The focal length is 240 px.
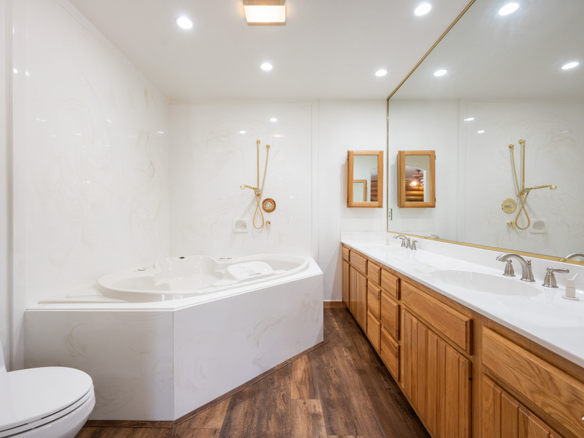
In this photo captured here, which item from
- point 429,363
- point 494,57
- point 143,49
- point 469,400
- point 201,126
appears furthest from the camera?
point 201,126

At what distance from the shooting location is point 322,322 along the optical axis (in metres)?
2.05

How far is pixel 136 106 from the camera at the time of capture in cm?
219

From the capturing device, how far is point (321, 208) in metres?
2.87

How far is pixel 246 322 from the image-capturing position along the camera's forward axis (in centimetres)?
153

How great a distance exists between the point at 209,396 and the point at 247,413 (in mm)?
232

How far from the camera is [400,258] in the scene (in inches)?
70.0

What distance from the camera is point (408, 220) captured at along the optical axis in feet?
7.99

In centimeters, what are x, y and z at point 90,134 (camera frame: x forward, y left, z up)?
(164, 141, 59)

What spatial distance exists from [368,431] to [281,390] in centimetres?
52

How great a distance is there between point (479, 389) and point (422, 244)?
1.46 meters

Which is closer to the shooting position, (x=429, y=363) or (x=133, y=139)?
(x=429, y=363)

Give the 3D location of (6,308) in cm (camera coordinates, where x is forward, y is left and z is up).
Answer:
(114, 141, -44)

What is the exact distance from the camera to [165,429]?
47.8 inches

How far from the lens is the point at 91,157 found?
1.66 metres

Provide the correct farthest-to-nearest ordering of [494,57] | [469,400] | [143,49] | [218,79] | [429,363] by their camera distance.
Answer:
[218,79], [143,49], [494,57], [429,363], [469,400]

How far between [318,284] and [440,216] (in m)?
1.11

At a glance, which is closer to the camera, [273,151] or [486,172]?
[486,172]

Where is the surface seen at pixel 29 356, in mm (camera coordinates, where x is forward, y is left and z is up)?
(1204, 1369, -712)

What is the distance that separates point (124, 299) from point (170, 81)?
215 centimetres

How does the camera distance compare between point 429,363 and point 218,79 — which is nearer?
point 429,363

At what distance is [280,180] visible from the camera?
9.34ft

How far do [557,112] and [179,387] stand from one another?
2184mm
